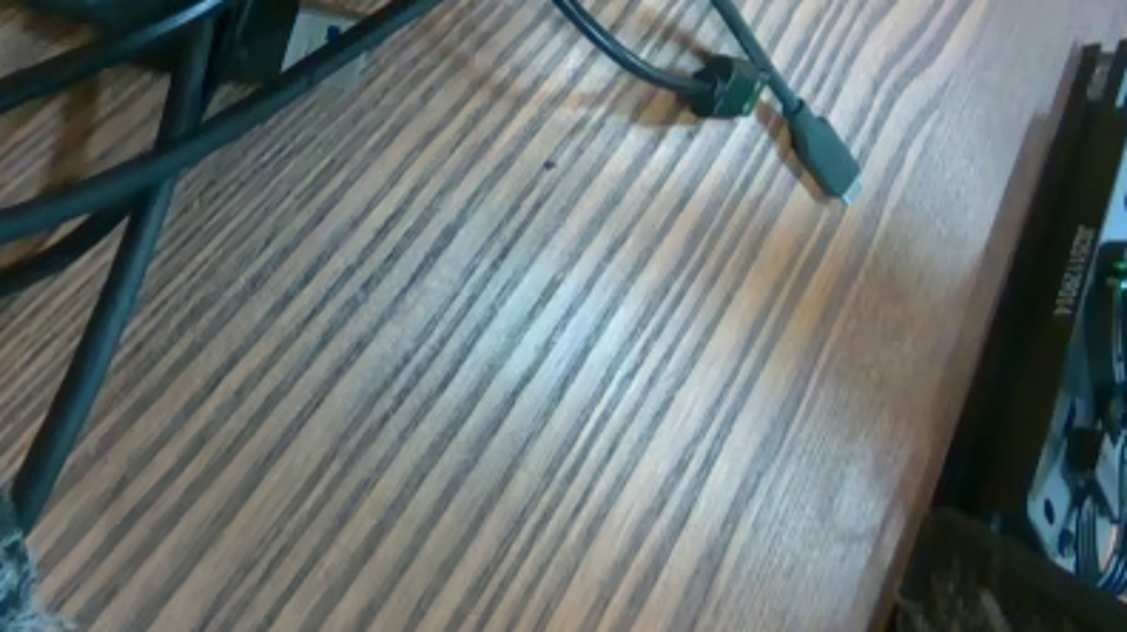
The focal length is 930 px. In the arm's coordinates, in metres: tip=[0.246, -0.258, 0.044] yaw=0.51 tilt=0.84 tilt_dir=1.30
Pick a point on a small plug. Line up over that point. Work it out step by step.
Small plug: pixel (821, 146)
Spot straight below the gripper: (223, 461)
Error right in the picture ≈ 0.171 m
Error up in the picture ≈ 0.070 m
Picture right, in the arm's axes = (cos(yaw), sin(yaw)) = (cos(0.51), sin(0.51)) = (0.873, 0.488)
Picture up, in the arm's axes = (-sin(yaw), cos(yaw)) = (-0.488, 0.873)
Move = error right × picture right + error up × picture up = 0.171 × (0.873, 0.488) + 0.070 × (-0.488, 0.873) = (0.115, 0.145) m
Target = tip + move = (0.246, -0.258) + (0.115, 0.145) = (0.361, -0.113) m
Distance to move = √(0.115² + 0.145²) = 0.185 m
Lined up to begin with (within 0.02 m)? 0.185 ≥ 0.02, so no
